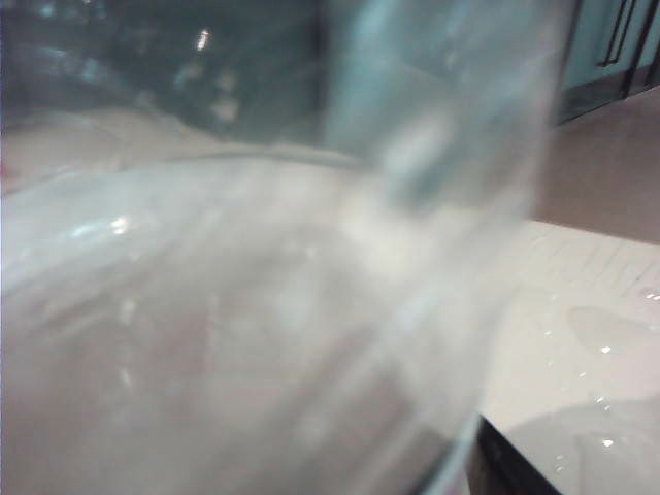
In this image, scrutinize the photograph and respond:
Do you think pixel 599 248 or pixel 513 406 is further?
pixel 599 248

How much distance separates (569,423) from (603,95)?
4218 mm

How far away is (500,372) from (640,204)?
7.795 ft

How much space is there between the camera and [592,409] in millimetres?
196

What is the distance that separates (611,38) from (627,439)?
403.1cm

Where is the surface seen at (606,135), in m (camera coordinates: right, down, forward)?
(1.780, -0.725, 3.096)

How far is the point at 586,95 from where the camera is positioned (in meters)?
3.480

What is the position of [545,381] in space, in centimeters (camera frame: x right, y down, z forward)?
(9.3, 6.0, 21.0)

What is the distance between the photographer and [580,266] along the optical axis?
0.292 m

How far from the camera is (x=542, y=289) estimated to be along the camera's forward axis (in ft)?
0.886

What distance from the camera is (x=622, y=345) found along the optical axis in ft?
0.755

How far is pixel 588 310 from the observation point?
25.3cm

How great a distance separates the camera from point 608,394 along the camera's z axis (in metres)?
0.203

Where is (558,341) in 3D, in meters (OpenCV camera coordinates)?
(0.110, 0.047, 0.232)

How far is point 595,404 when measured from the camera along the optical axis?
19.8cm

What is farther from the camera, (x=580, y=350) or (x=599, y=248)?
(x=599, y=248)

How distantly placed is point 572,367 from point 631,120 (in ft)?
12.992

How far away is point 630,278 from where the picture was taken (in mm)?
281

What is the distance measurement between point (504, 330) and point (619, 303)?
0.242 feet

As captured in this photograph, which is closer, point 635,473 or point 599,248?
point 635,473

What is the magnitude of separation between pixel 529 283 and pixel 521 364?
2.86 inches
